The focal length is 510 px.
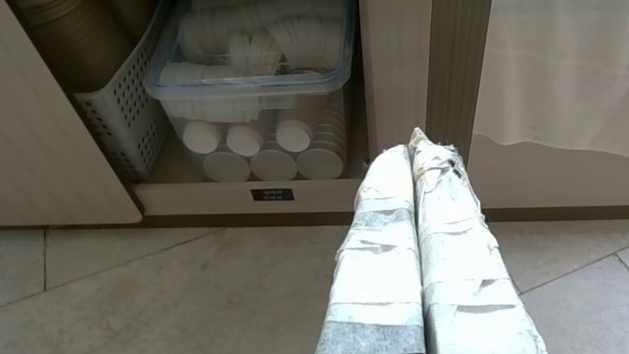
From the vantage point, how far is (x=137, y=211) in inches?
35.07

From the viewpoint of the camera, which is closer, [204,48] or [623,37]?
[623,37]

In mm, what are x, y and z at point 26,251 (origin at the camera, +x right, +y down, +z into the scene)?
(-516, 136, 969)

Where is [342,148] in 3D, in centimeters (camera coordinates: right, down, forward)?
(4.8, -4.6, 82.3)

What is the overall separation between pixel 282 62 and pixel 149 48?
23.9 cm

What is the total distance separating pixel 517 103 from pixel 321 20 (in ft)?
1.180

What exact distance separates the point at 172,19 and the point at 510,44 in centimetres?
56.4

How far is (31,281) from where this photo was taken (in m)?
0.925

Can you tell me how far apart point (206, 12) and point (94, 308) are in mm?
527

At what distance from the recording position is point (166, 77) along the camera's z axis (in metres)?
0.764

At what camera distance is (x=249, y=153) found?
0.844 metres

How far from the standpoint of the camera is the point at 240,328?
808 millimetres

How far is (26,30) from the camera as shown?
637 millimetres

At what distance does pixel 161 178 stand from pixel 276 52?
0.310 meters

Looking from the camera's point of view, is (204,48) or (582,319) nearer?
(582,319)

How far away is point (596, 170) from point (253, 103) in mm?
547

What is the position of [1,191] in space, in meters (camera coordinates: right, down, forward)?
(-0.503, 0.024, 0.876)

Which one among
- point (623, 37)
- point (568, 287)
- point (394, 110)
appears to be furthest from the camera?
point (568, 287)

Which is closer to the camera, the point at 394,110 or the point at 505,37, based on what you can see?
the point at 505,37

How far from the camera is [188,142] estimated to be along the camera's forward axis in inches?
32.87

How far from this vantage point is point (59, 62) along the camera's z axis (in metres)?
0.811

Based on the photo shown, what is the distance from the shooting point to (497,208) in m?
0.862

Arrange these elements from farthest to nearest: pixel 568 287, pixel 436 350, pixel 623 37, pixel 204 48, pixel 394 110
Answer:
pixel 204 48 → pixel 568 287 → pixel 394 110 → pixel 623 37 → pixel 436 350
